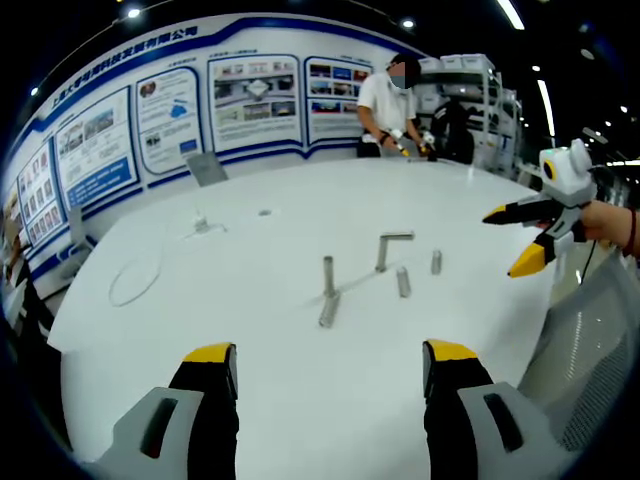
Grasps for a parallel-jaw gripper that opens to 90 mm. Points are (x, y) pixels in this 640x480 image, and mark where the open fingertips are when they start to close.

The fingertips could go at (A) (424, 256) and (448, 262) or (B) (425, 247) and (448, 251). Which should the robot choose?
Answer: A

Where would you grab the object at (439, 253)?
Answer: [[426, 259], [446, 263]]

